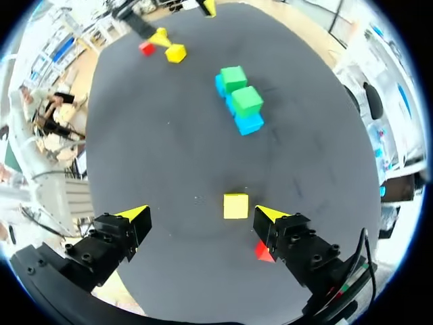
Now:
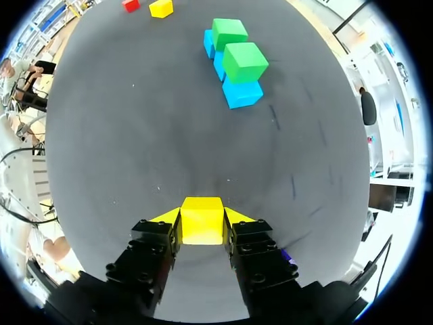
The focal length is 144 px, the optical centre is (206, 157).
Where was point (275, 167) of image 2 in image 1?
[280, 174]
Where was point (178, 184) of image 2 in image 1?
[210, 193]
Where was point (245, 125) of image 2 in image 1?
[254, 146]
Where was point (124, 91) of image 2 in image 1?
[161, 128]
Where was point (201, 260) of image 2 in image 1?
[230, 253]
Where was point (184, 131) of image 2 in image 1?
[211, 155]
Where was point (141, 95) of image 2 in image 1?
[176, 130]
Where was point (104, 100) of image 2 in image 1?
[145, 135]
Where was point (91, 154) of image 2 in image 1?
[138, 176]
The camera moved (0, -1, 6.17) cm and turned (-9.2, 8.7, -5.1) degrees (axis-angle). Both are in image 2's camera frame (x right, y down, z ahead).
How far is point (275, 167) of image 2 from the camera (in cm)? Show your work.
Match in image 1: (280, 174)
Lens distortion: too large to triangulate
Depth by eye ~ 15.4 cm
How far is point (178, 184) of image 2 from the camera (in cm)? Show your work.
Match in image 1: (210, 193)
Lens distortion: small
Without the rotation = (210, 193) rotated by (9.2, -8.7, 5.1) degrees = (186, 169)
Disparity in y = 169 - 184 = -15 px
Pixels from centre = 169 - 157 = 12 px
Depth = (focal length * move down - pixels from centre * move ahead) / disparity = (144 * (-1) - 12 * 6.17) / (-15) = (-144 - 74.04) / (-15) = -218.04 / (-15) = 14.5 cm
